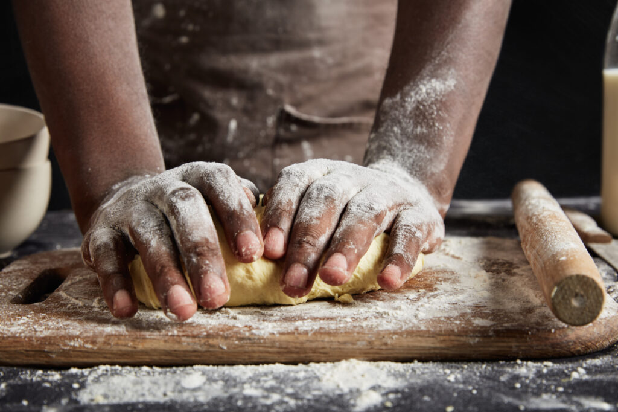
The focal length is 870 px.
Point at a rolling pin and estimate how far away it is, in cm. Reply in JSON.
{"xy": [557, 255], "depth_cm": 58.7}
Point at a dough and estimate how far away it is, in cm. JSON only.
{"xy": [267, 278], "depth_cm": 61.6}
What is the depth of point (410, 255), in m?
0.618
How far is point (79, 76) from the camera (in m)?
0.731
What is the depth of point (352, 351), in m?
0.568
